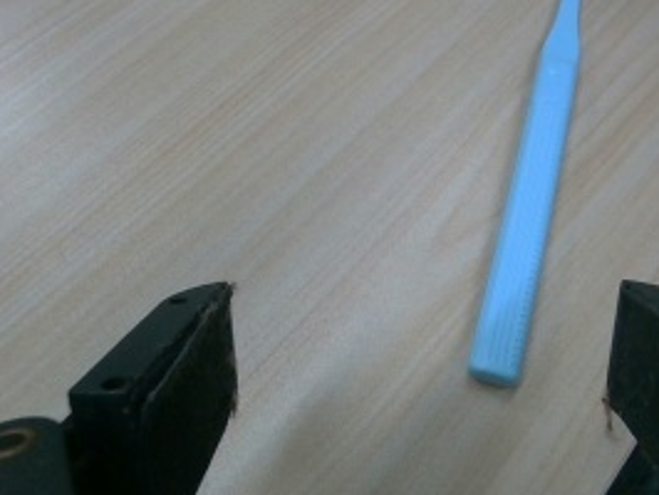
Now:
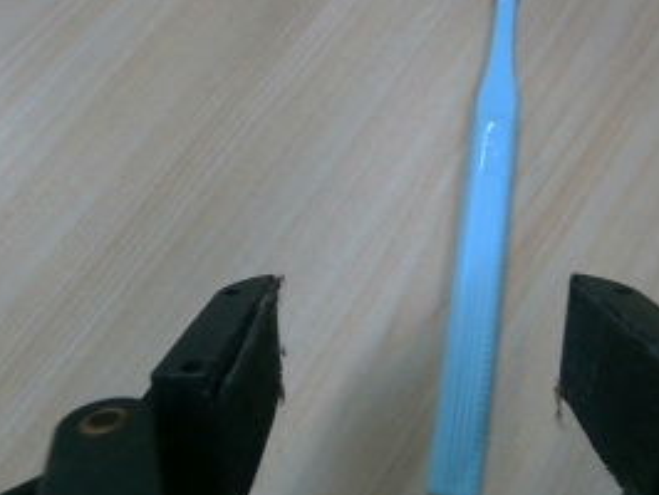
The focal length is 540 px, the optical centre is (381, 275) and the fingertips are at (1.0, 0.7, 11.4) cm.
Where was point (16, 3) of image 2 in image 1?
out of view
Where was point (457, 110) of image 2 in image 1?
[522, 57]
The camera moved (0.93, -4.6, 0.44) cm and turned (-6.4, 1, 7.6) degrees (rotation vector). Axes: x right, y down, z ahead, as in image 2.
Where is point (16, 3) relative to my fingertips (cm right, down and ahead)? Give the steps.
Match in image 1: out of view, so can't triangulate
Depth by eye: about 18.5 cm
Right of the camera: about -12.7 cm
Down from the camera: about -9.4 cm
Offset = (right, down, depth) - fingertips = (-12.7, -9.4, 18.5) - (1.0, 0.7, 11.4) = (-13.7, -10.1, 7.1) cm
If I closed now, would that point be between the fingertips? no
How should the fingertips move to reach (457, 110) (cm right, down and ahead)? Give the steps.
Match in image 1: (522, 57)
Lens distortion: small
Without the rotation = (522, 57) rotated by (6.4, -1, -7.6) degrees = (484, -33)
Shift in y = -33 - 110 = -143 px
Pixels from centre = -33 - 275 = -308 px
Depth = (focal length * move down - pixels from centre * move ahead) / shift = (540 * (-4.6) - (-308) * 0.44) / (-143) = (-2484 - (-135.52)) / (-143) = -2348.48 / (-143) = 16.4 cm
Right of the camera = (x - centre x) * depth / focal length = (457 - 381) * 16.4 / 540 = 2.3 cm
Down from the camera = (y - centre y) * depth / focal length = (110 - 275) * 16.4 / 540 = -5.0 cm
Offset = (right, down, depth) - fingertips = (2.3, -5.0, 16.4) - (1.0, 0.7, 11.4) = (1.3, -5.7, 5.0) cm
If I closed now, would that point be between the fingertips? no
